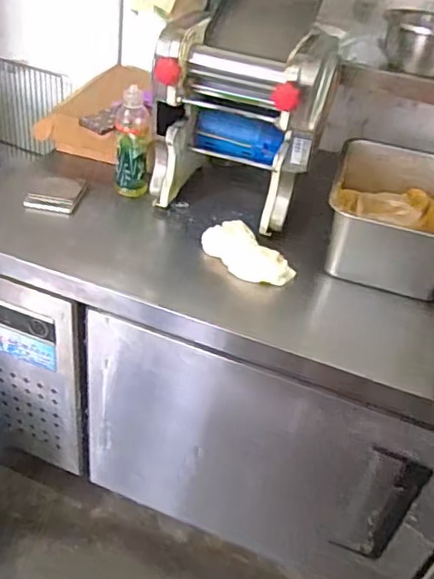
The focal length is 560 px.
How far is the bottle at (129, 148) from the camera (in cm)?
117.9
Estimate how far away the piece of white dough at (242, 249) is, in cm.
104.4
